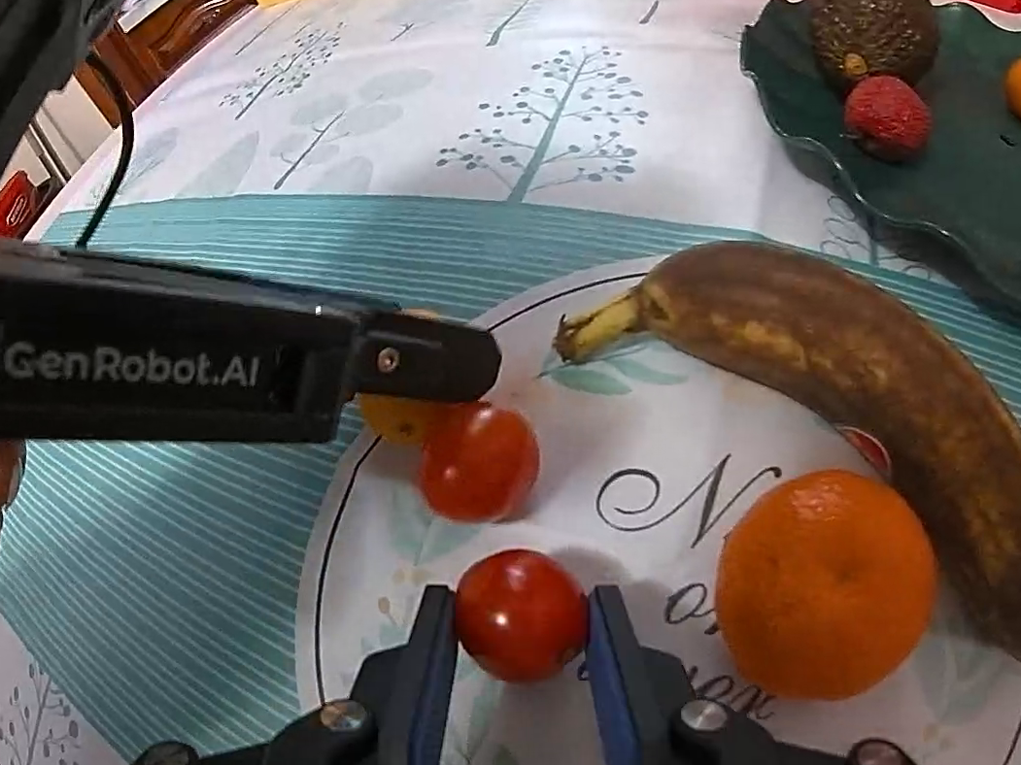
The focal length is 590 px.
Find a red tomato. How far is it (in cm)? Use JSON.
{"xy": [520, 614], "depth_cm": 11.2}
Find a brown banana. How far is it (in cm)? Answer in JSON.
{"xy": [773, 315], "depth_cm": 12.6}
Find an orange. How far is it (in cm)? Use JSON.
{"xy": [828, 575], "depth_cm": 9.3}
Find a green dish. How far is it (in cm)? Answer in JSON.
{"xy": [984, 181], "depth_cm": 15.7}
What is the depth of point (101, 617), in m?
0.164
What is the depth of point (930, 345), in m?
0.109
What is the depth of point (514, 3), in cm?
30.0
